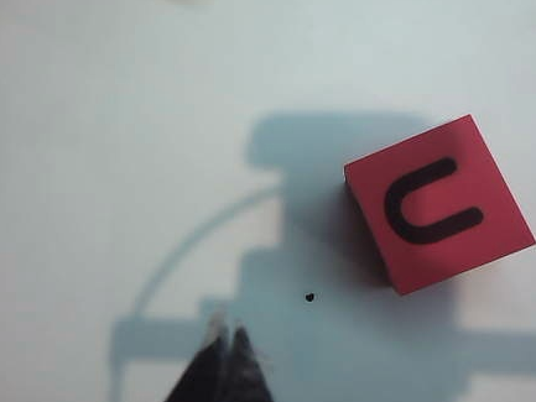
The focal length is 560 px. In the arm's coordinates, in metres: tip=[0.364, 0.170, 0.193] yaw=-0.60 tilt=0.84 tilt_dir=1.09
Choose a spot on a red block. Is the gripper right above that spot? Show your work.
Red block: at (440, 209)
Spot straight below the gripper: (307, 307)
Offset right in the image ≈ 0.051 m
Offset up in the image ≈ 0.036 m
Image right, in the arm's axes = (cos(yaw), sin(yaw)) = (cos(-0.60), sin(-0.60)) = (0.825, -0.565)
Image up, in the arm's axes = (-sin(yaw), cos(yaw)) = (0.565, 0.825)
Move = offset right * image right + offset up * image up = 0.051 * (0.825, -0.565) + 0.036 * (0.565, 0.825) = (0.062, 0.001) m
New position = tip + move = (0.364, 0.170) + (0.062, 0.001) = (0.426, 0.171) m
Length of the move = sqrt(0.062^2 + 0.001^2) = 0.062 m
Lined up (within 0.02 m)? 0.062 >= 0.02, so no
